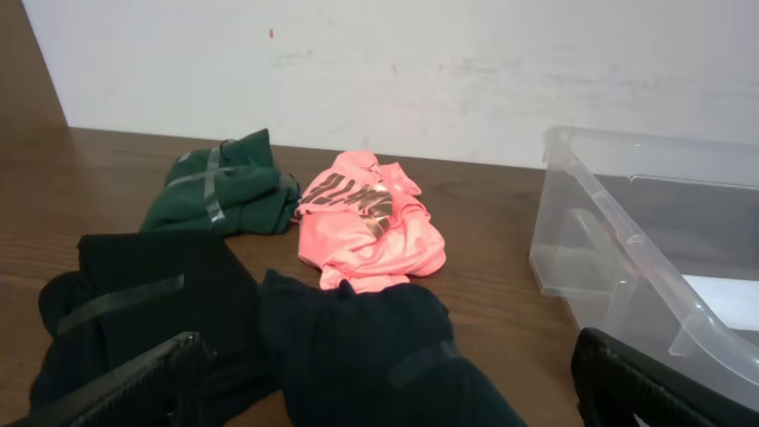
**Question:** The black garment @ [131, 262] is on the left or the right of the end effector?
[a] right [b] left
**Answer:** [b] left

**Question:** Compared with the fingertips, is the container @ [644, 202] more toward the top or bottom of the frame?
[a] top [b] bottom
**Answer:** [a] top

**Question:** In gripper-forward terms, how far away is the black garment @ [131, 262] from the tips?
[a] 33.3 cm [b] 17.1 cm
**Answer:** [b] 17.1 cm

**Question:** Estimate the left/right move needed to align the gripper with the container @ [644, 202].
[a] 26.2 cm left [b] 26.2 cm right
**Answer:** [b] 26.2 cm right

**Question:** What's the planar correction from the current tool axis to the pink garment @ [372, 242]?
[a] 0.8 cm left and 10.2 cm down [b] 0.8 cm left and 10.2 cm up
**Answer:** [a] 0.8 cm left and 10.2 cm down

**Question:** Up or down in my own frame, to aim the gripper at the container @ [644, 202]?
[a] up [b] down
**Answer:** [b] down

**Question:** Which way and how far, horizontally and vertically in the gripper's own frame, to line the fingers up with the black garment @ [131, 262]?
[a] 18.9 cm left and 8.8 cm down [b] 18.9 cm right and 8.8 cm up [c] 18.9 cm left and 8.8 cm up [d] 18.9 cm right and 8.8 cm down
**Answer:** [a] 18.9 cm left and 8.8 cm down

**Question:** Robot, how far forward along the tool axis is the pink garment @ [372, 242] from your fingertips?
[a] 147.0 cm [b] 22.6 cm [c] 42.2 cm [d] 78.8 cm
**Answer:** [b] 22.6 cm

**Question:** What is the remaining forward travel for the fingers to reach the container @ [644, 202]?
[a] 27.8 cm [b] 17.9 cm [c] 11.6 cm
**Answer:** [a] 27.8 cm

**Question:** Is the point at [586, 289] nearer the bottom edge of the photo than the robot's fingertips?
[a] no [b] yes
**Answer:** [a] no

